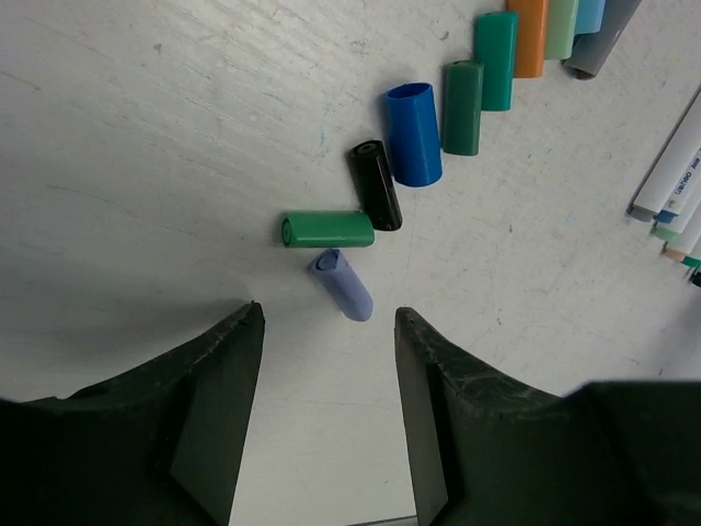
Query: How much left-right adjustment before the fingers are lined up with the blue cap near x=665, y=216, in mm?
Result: right: 189 millimetres
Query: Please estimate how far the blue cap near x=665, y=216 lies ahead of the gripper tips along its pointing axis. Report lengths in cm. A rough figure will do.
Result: 10 centimetres
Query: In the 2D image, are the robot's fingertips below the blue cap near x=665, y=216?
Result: yes
